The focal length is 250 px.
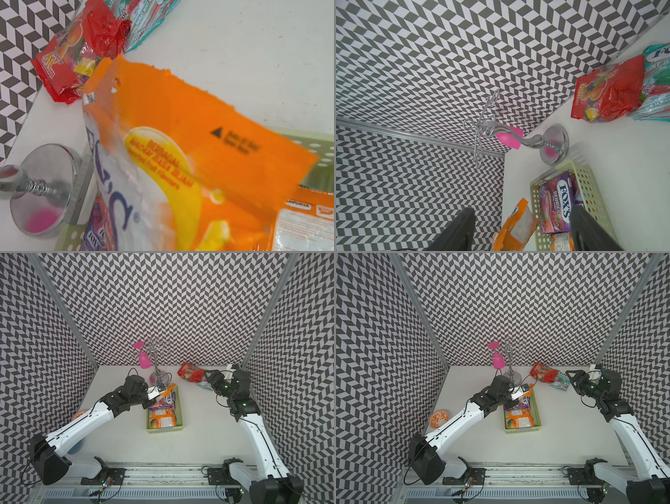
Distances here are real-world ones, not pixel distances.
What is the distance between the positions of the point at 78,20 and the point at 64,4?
0.15 meters

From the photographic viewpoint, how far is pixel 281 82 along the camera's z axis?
13.56 inches

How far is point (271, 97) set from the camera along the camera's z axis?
0.34 m

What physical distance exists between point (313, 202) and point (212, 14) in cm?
29.6

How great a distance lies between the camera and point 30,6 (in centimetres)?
44.6

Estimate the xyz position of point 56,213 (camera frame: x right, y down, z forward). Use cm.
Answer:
(-16.9, 12.6, 35.1)

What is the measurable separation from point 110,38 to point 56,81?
0.371 feet

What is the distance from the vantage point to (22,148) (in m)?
0.45

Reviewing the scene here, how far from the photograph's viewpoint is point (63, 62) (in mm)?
390

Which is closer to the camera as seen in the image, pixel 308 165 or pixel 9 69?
pixel 308 165

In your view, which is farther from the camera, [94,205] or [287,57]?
[287,57]

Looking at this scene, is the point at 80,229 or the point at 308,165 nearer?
the point at 308,165

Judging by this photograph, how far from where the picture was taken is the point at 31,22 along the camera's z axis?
0.46m

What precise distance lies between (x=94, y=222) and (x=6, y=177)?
137mm

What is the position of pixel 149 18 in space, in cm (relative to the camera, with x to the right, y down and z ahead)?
(-3.1, -17.1, 42.4)

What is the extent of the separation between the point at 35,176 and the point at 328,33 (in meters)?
0.46

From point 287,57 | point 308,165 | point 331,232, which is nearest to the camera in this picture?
point 308,165

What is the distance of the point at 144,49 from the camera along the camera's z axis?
0.43 meters

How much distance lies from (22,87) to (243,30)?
0.41 metres

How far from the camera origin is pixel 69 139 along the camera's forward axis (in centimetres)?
41.8

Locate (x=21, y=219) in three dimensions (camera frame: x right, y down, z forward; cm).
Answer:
(-23.6, 14.4, 36.6)

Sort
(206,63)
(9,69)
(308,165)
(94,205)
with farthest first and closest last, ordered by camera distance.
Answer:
(9,69)
(206,63)
(94,205)
(308,165)

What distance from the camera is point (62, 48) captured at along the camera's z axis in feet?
1.30
